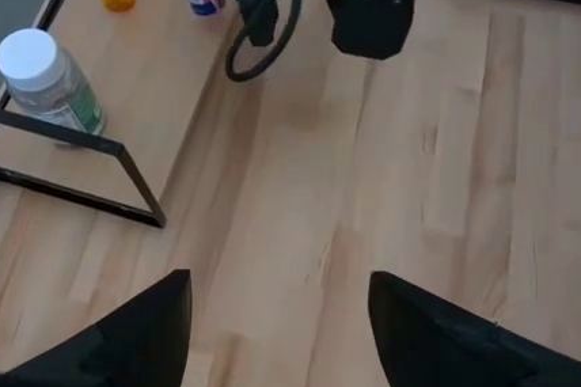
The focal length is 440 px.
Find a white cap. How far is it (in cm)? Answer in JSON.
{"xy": [31, 60], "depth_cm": 35.2}
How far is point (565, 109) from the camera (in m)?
0.522
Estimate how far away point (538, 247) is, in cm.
46.9
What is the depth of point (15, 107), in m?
0.471
